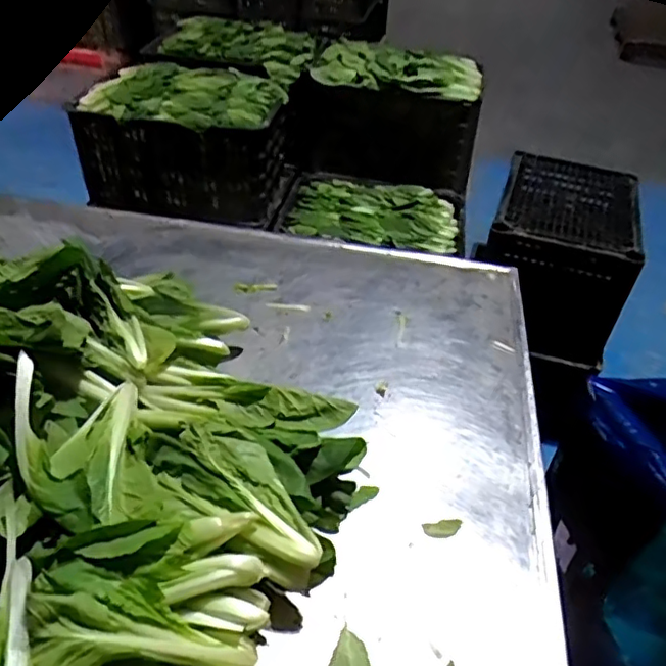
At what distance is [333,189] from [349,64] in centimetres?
30.5

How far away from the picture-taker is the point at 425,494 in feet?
1.689

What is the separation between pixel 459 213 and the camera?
147.4cm

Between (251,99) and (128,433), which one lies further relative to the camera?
(251,99)

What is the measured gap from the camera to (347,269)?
755 mm

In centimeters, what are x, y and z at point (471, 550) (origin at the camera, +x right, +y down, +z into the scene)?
(10.9, 17.2, 48.6)

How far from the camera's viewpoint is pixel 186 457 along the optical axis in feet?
1.483

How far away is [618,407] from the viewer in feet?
2.781

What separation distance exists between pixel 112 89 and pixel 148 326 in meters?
1.041

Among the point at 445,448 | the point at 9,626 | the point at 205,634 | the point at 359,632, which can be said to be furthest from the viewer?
the point at 445,448

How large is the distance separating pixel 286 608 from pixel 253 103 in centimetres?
120.9

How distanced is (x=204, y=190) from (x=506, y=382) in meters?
1.006

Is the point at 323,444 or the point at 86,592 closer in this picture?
the point at 86,592

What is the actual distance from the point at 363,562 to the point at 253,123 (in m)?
1.092

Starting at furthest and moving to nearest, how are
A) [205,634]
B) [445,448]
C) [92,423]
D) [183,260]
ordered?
[183,260] → [445,448] → [92,423] → [205,634]

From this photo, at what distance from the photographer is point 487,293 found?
2.363 ft

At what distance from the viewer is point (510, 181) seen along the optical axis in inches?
56.60

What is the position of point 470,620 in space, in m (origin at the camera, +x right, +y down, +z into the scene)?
(0.098, 0.206, 0.439)

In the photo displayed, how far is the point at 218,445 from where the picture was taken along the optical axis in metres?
0.456

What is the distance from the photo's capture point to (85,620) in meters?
0.347

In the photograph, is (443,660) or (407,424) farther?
(407,424)

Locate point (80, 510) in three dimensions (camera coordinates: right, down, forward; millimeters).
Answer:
(-167, 117, 405)

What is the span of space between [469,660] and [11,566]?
0.301 meters
